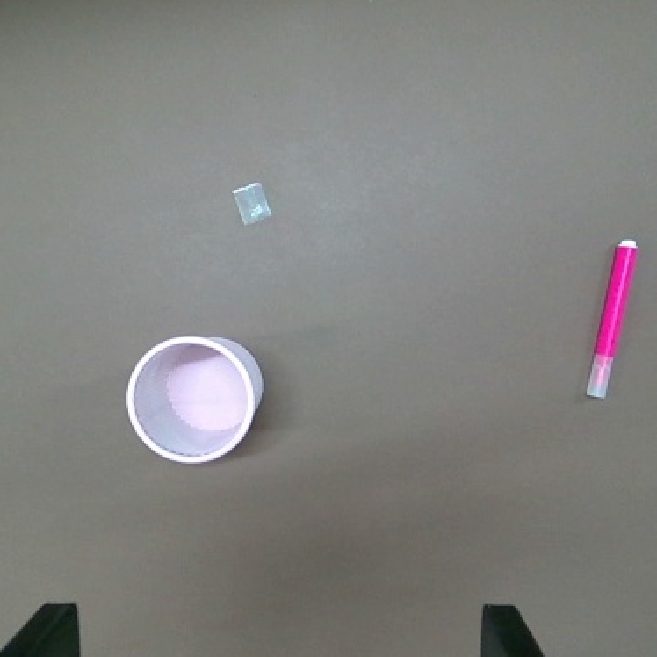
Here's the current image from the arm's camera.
Input: Spatially speaking, is the gripper on the right-hand side of the small white scrap at <252, 201>? (yes/no)
Output: yes
Input: Centring the cup at <197, 389> horizontally in the frame: does it need to travel right or left?
Output: right
Input: Say whether the cup at <197, 389> appears up or down from the small white scrap at <252, 201> in the image.
Output: down
